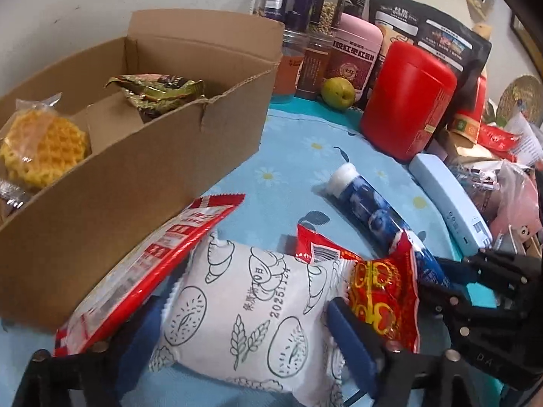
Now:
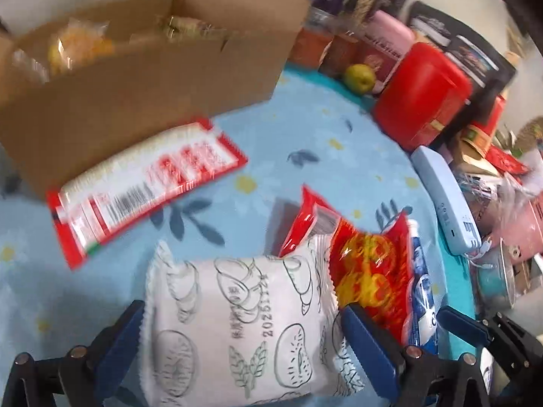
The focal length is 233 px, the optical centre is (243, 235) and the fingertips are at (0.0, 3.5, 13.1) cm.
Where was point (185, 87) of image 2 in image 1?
[168, 174]
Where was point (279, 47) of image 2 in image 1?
[260, 95]
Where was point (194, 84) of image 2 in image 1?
[178, 167]
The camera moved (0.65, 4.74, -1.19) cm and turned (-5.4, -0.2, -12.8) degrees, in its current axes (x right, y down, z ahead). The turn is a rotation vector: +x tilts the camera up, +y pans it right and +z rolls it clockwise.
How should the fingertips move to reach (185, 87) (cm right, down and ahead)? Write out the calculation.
Same point in image 1: (168, 174)
Lens distortion: too large to triangulate
Estimated depth: about 12.7 cm
Right of the camera: about -3.8 cm
Down from the camera: about -9.7 cm
Offset = (right, down, depth) - fingertips = (-3.8, -9.7, 12.7) - (0.0, 3.5, 13.1) = (-3.8, -13.2, -0.4) cm
Would closing now pinch that exact spot? no
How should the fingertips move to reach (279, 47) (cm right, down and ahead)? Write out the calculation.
Same point in image 1: (260, 95)
Lens distortion: too large to triangulate
Estimated depth: about 14.4 cm
Right of the camera: about 2.9 cm
Down from the camera: about -15.5 cm
Offset = (right, down, depth) - fingertips = (2.9, -15.5, 14.4) - (0.0, 3.5, 13.1) = (2.9, -19.0, 1.3) cm
Would closing now pinch that exact spot? no
